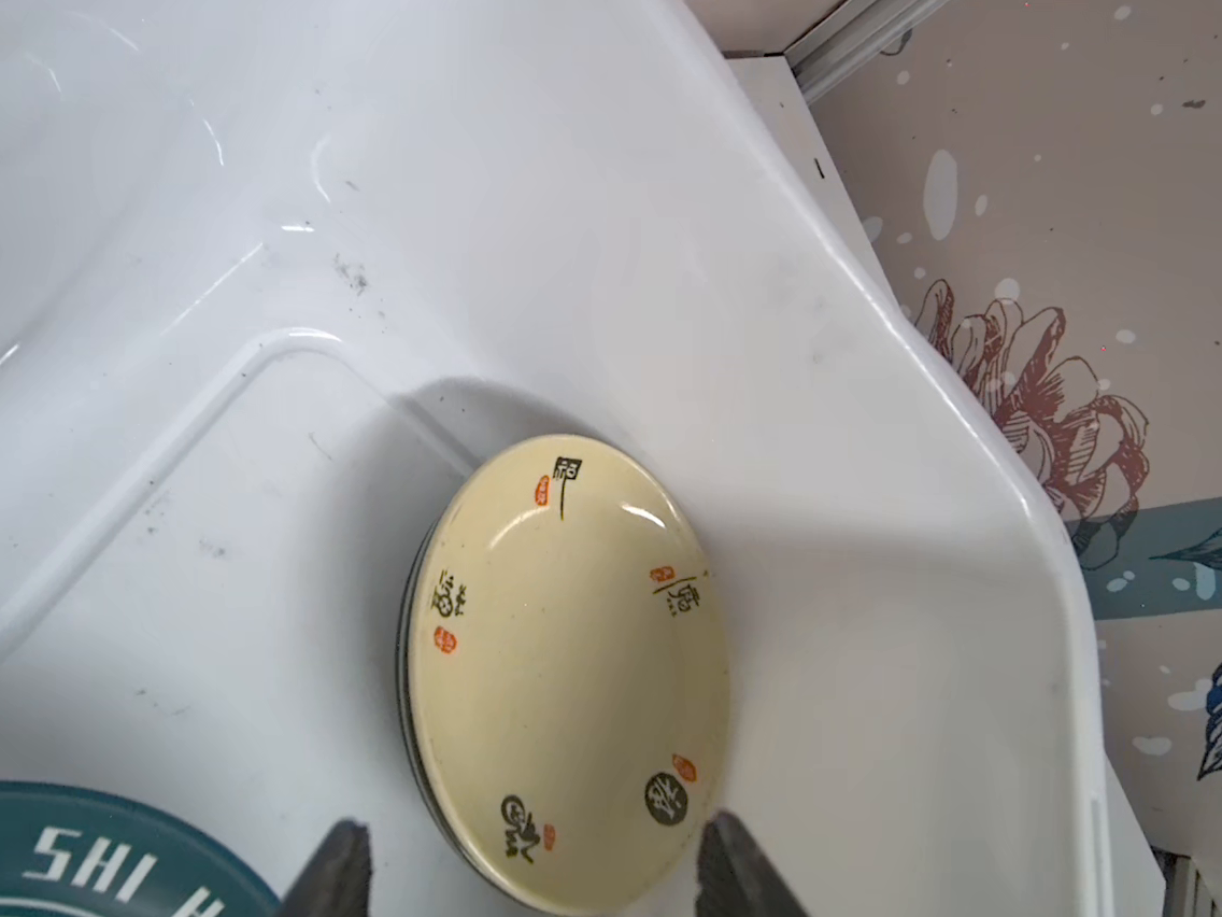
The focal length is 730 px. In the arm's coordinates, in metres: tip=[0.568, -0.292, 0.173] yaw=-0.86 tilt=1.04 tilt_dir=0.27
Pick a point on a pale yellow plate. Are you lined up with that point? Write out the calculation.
Pale yellow plate: at (567, 676)
Where the gripper would land if lowered vertically: (214, 820)
Error right in the picture ≈ 0.120 m
Error up in the picture ≈ 0.042 m
Picture right, in the arm's axes = (cos(yaw), sin(yaw)) = (cos(-0.86), sin(-0.86)) = (0.652, -0.758)
Picture up, in the arm's axes = (-sin(yaw), cos(yaw)) = (0.758, 0.652)
Move = error right × picture right + error up × picture up = 0.120 × (0.652, -0.758) + 0.042 × (0.758, 0.652) = (0.110, -0.064) m
Goal = tip + move = (0.568, -0.292) + (0.110, -0.064) = (0.678, -0.356) m
Length of the move = √(0.110² + (-0.064)²) = 0.127 m
Lined up (within 0.02 m)? 0.127 ≥ 0.02, so no
